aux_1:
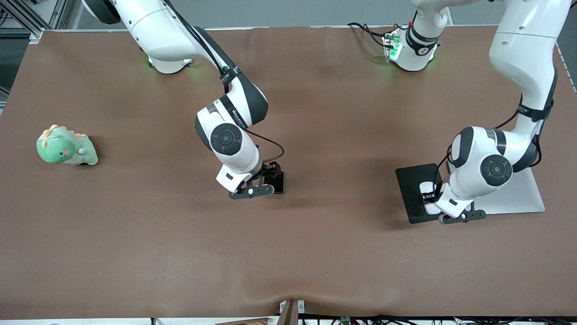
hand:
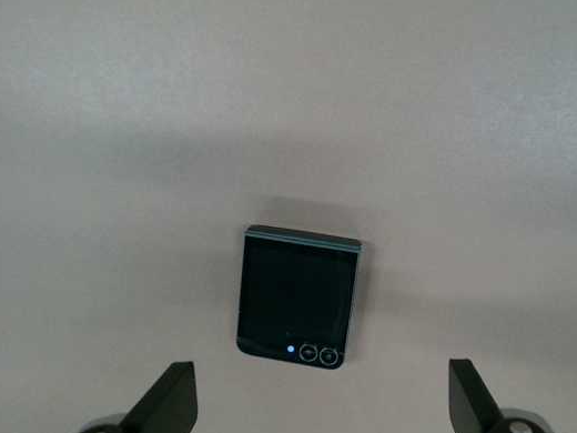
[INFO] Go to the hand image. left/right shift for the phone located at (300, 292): Left by 19mm.
